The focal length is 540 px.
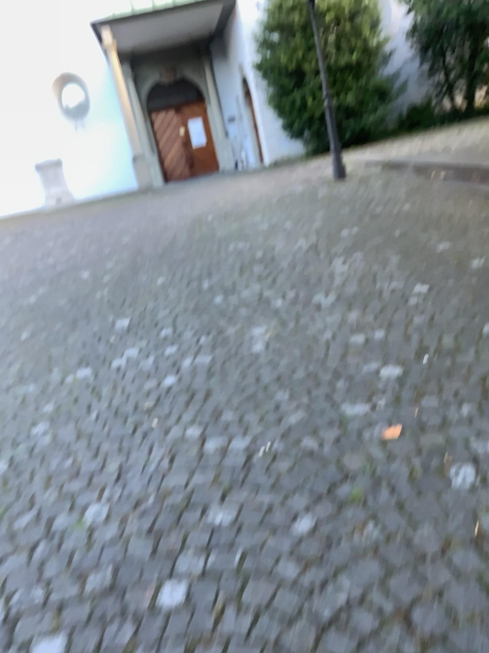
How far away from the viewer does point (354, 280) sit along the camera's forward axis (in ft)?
13.1

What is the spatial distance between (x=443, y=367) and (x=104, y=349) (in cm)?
227

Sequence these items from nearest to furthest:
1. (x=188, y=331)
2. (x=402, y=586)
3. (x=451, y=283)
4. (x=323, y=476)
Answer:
(x=402, y=586) < (x=323, y=476) < (x=451, y=283) < (x=188, y=331)

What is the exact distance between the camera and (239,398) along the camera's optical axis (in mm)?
2713

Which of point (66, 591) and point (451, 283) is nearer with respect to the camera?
point (66, 591)

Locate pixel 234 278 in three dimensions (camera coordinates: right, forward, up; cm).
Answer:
(-8, 475, 36)

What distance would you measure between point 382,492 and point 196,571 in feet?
2.18

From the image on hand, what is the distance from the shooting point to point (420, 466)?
1928 millimetres

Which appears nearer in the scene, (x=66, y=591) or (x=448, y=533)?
(x=448, y=533)

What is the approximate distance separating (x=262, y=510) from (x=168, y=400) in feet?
3.58

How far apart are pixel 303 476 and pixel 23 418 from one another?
69.5 inches

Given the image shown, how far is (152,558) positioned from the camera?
5.89 feet

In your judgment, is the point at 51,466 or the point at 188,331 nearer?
the point at 51,466

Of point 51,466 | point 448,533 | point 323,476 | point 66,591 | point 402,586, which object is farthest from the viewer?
point 51,466

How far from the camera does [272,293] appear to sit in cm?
412

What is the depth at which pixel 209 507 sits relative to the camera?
197cm

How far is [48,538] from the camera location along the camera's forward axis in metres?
2.00

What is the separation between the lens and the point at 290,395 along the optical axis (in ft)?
8.61

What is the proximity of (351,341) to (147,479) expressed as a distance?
1.39 m

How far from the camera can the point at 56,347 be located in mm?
4043

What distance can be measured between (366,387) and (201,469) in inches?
33.9

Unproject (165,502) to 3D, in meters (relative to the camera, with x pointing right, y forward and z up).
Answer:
(-0.29, 2.05, -0.69)

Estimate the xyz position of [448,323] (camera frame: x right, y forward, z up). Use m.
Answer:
(1.11, 2.95, -0.02)
